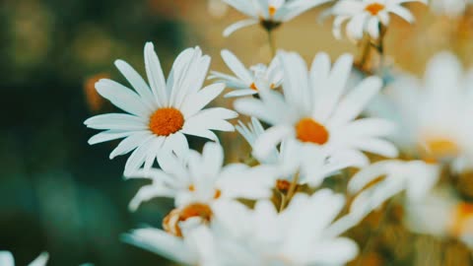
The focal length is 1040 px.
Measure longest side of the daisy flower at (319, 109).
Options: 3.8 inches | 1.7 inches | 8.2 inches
1.7 inches
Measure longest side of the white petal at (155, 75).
0.9 inches
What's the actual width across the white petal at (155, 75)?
0.2 inches
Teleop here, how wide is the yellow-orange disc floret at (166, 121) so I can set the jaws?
0.5 inches
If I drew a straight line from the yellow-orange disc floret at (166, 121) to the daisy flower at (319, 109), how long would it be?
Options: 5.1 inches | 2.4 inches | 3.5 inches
2.4 inches
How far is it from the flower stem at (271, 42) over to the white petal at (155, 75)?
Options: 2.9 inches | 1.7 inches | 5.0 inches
1.7 inches
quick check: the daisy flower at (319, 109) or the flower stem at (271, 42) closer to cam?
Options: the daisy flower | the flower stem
the daisy flower
